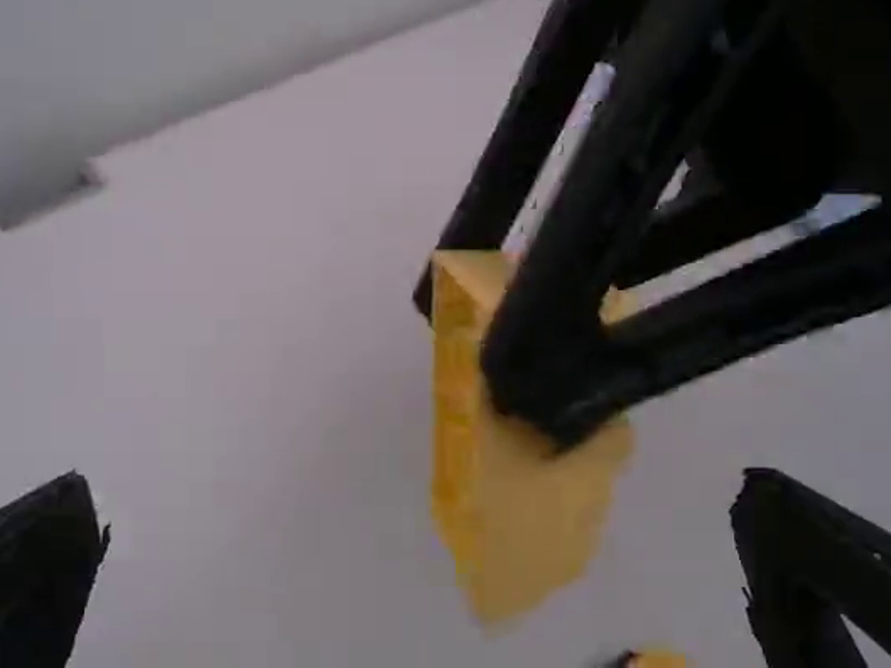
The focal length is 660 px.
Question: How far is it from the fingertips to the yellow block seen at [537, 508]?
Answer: 1.7 cm.

